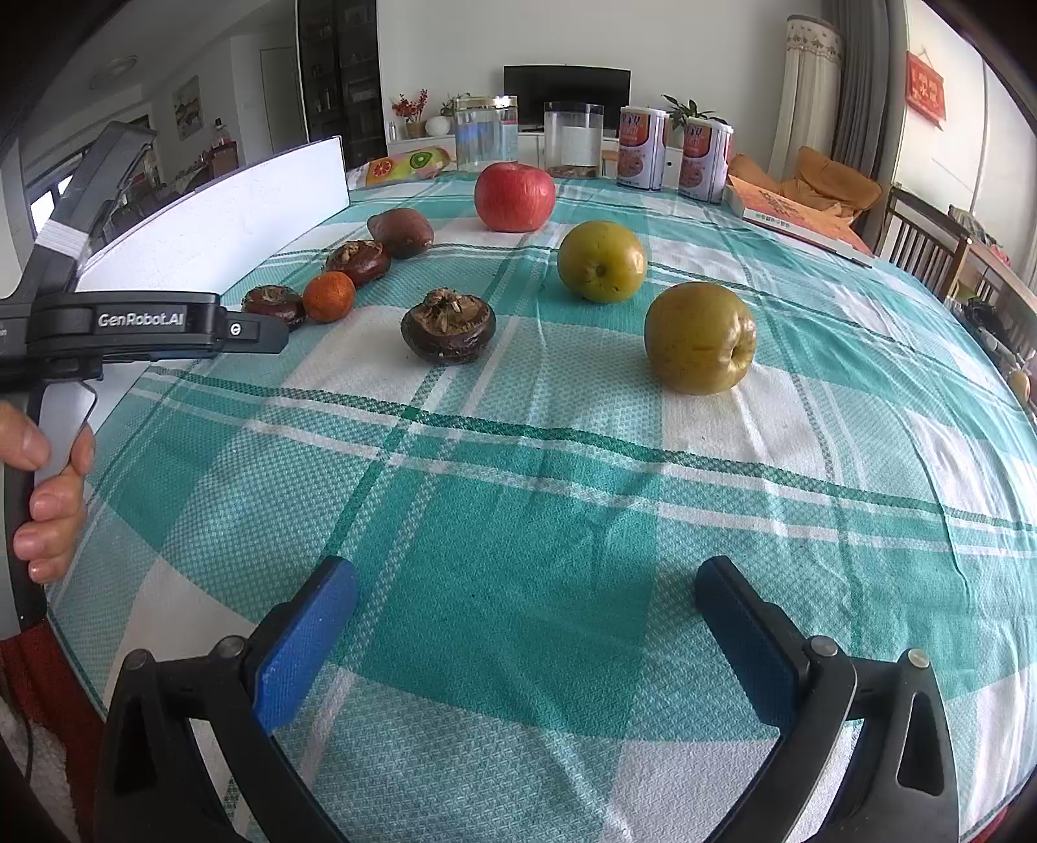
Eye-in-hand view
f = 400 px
will need to grip the lone chestnut, how wide is it
A rough figure will do.
4 centimetres
Can you tell how far the lone chestnut is from the camera? A rough figure will do.
16 centimetres
